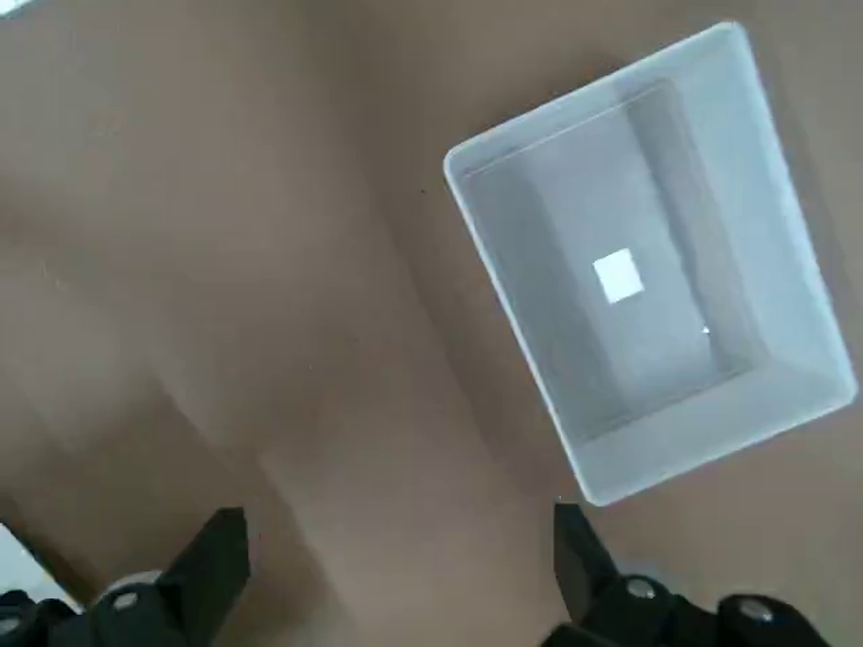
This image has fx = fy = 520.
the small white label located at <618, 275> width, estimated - 36 millimetres
